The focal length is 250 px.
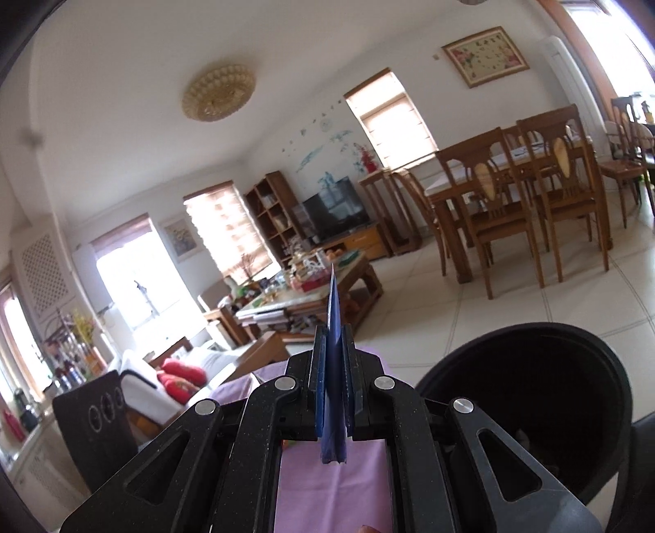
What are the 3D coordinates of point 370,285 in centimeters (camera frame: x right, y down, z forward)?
(40.6, 9.6, 244.6)

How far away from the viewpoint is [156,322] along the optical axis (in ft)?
9.492

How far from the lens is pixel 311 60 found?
2.375 meters

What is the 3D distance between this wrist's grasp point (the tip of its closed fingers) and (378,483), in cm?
20.5

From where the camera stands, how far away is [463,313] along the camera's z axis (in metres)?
1.533

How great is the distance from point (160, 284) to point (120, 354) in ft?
3.913

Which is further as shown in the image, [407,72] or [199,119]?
[407,72]

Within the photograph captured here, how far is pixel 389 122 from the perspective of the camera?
3010 mm

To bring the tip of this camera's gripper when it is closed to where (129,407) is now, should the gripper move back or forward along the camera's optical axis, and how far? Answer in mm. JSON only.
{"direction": "forward", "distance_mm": 619}

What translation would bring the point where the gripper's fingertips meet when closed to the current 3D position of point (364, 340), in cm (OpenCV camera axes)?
(27.9, 46.1, 176.6)

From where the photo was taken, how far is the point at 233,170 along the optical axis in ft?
14.724

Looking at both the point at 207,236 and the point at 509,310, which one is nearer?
the point at 509,310

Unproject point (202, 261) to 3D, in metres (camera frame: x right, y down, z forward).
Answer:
(-1.993, -0.220, 3.680)

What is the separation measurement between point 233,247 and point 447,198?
3567 mm

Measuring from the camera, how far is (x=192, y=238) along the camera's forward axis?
3.634 metres

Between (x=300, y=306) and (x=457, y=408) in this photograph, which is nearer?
(x=457, y=408)

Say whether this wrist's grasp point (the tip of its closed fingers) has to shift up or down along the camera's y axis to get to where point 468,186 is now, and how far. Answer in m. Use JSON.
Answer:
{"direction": "up", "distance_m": 0.556}

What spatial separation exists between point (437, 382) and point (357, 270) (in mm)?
1980

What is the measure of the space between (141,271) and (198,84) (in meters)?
2.586

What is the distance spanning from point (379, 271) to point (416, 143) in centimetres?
183.3

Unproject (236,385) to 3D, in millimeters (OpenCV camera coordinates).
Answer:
(-229, 275, 564)

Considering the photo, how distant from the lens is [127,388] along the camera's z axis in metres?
0.780

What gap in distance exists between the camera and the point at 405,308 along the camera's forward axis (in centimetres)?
200.6

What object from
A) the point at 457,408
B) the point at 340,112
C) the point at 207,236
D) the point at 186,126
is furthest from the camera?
the point at 207,236

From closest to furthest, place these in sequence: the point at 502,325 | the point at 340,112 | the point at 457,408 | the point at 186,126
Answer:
1. the point at 457,408
2. the point at 502,325
3. the point at 186,126
4. the point at 340,112

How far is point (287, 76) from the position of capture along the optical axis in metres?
2.562

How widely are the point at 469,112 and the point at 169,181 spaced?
4647mm
